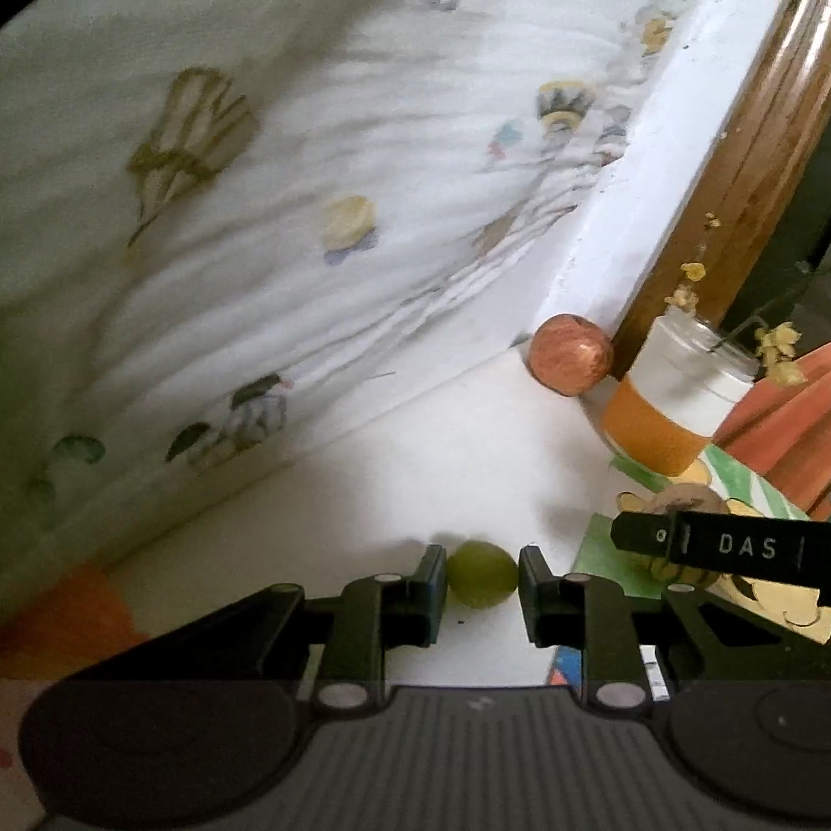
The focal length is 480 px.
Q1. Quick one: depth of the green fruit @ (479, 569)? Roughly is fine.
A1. 6 inches

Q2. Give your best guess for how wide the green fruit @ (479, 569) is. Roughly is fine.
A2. 1 inch

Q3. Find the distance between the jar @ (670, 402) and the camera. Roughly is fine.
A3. 11 inches

